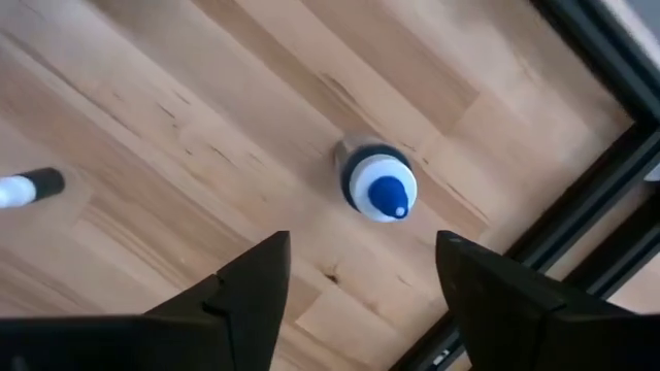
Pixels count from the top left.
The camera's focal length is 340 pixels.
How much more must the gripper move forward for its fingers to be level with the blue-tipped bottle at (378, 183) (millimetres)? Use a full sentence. The forward offset of the blue-tipped bottle at (378, 183) from the gripper's fingertips along the gripper's axis is 30 millimetres.
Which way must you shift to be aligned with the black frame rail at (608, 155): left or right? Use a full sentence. In the photo, the black frame rail at (608, 155) is found to the right of the gripper.
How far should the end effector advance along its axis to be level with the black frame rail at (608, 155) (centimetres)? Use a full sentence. For the fingertips to be even with the black frame rail at (608, 155), the arm must advance 12.8 centimetres.
